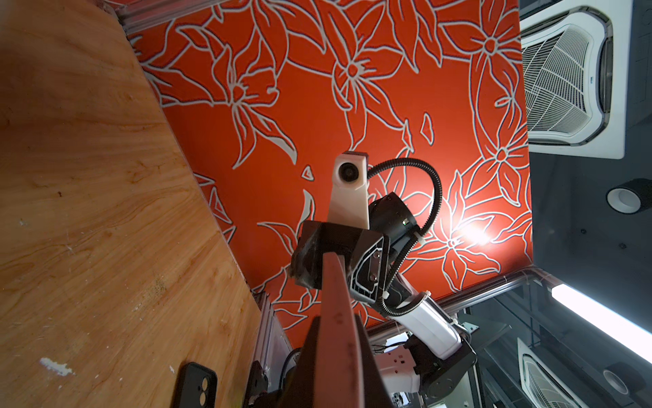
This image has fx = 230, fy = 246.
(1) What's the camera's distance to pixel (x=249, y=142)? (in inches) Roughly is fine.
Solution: 24 inches
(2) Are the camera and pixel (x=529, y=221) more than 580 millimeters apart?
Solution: yes
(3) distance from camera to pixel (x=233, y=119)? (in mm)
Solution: 595 millimeters
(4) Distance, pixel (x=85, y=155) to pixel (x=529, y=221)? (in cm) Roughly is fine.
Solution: 113 centimeters
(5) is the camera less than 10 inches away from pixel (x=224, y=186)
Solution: no
